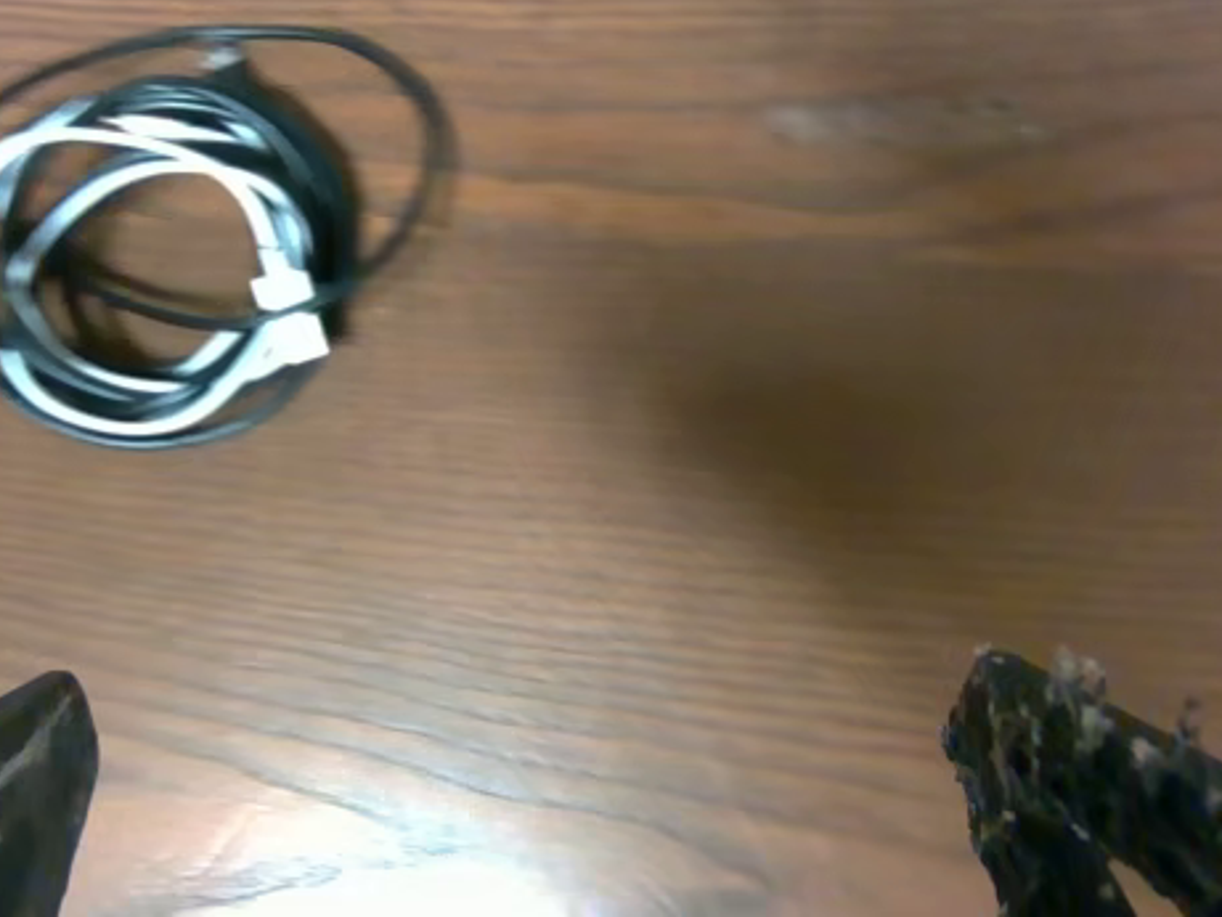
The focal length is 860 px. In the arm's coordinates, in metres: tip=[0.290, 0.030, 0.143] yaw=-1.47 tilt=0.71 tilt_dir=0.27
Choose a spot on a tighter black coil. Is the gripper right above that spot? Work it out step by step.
Tighter black coil: pixel (202, 125)
Going straight down, the gripper lands at: (580, 705)
Gap right in the picture ≈ -0.117 m
Gap up in the picture ≈ 0.178 m
Picture right, in the arm's axes = (cos(yaw), sin(yaw)) = (cos(-1.47), sin(-1.47)) = (0.101, -0.995)
Picture up, in the arm's axes = (-sin(yaw), cos(yaw)) = (0.995, 0.101)
Move = gap right × picture right + gap up × picture up = -0.117 × (0.101, -0.995) + 0.178 × (0.995, 0.101) = (0.165, 0.134) m
Target = tip + move = (0.290, 0.030) + (0.165, 0.134) = (0.455, 0.164) m
Distance to move = √(0.165² + 0.134²) = 0.213 m
Lined up (within 0.02 m)? 0.213 ≥ 0.02, so no
